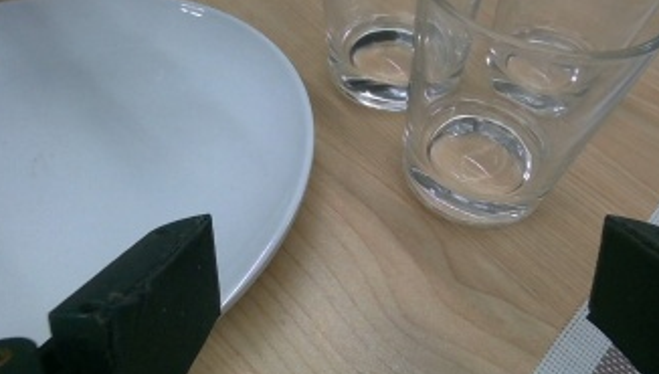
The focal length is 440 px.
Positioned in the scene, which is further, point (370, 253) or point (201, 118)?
point (201, 118)

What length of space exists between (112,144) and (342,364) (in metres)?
0.131

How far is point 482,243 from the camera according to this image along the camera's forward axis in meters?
0.165

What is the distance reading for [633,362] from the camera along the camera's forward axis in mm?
77

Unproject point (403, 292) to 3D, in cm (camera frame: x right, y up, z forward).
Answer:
(2.7, -3.8, 15.4)

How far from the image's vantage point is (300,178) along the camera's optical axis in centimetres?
15.5

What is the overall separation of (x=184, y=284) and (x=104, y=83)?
16.9cm

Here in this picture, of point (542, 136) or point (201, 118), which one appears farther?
point (201, 118)

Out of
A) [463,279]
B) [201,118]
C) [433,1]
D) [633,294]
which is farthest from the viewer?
[201,118]

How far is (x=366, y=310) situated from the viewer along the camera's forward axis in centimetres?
15.0

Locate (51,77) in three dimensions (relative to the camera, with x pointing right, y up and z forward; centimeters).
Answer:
(-12.7, 5.0, 21.5)

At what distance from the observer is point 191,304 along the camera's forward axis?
80 mm

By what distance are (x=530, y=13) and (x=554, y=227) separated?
0.087 m

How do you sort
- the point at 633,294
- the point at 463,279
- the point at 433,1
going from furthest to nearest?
the point at 463,279 > the point at 433,1 > the point at 633,294

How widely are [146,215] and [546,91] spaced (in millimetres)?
141

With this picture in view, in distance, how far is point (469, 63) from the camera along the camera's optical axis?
0.117m

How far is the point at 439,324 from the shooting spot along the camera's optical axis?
14.6 cm

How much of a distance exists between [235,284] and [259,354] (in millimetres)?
28

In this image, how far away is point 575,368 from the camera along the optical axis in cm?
13.5

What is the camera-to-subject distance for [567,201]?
17.6 centimetres

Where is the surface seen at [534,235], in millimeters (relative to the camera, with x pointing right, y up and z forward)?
(82, -19, 167)

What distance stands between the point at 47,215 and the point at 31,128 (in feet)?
0.160

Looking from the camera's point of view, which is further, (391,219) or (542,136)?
(391,219)
